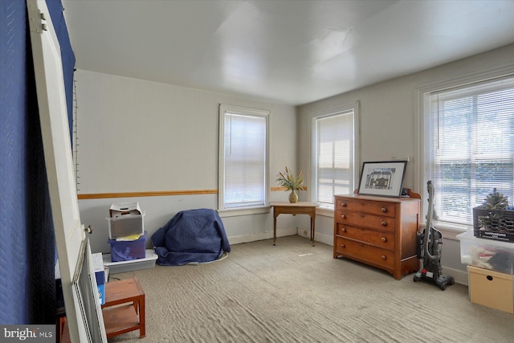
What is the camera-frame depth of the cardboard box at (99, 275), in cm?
182.3
